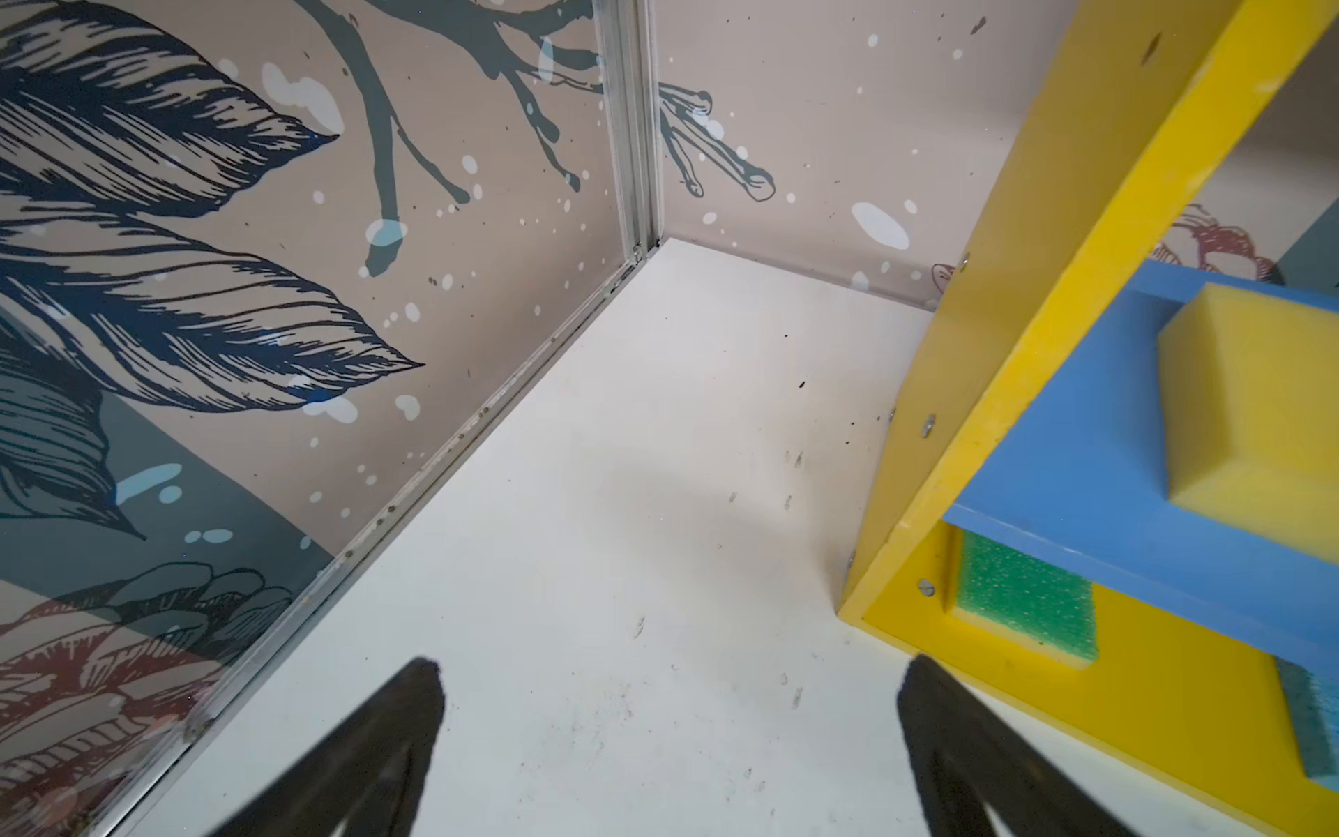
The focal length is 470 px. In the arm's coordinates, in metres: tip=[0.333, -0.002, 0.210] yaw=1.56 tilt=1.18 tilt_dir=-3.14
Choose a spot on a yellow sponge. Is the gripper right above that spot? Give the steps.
Yellow sponge: pixel (1220, 413)
Spot straight below the gripper: (673, 780)
Offset right in the image ≈ 0.200 m
Offset up in the image ≈ 0.083 m
Image right, in the arm's axes = (cos(yaw), sin(yaw)) = (cos(1.56), sin(1.56)) = (0.011, 1.000)
Image up, in the arm's axes = (-sin(yaw), cos(yaw)) = (-1.000, 0.011)
Move = offset right × image right + offset up × image up = 0.200 × (0.011, 1.000) + 0.083 × (-1.000, 0.011) = (-0.081, 0.201) m
Goal = tip + move = (0.333, -0.002) + (-0.081, 0.201) = (0.252, 0.199) m
Distance to move = √((-0.081)² + 0.201²) = 0.217 m
Lined up (within 0.02 m)? 0.217 ≥ 0.02, so no
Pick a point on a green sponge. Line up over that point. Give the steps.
Green sponge: pixel (1015, 597)
Spot straight below the gripper: (673, 780)
Offset right in the image ≈ 0.193 m
Offset up in the image ≈ 0.072 m
Image right, in the arm's axes = (cos(yaw), sin(yaw)) = (cos(1.56), sin(1.56)) = (0.011, 1.000)
Image up, in the arm's axes = (-sin(yaw), cos(yaw)) = (-1.000, 0.011)
Move = offset right × image right + offset up × image up = 0.193 × (0.011, 1.000) + 0.072 × (-1.000, 0.011) = (-0.070, 0.194) m
Goal = tip + move = (0.333, -0.002) + (-0.070, 0.194) = (0.263, 0.192) m
Distance to move = √((-0.070)² + 0.194²) = 0.206 m
Lined up already (within 0.02 m)? 0.206 ≥ 0.02, so no
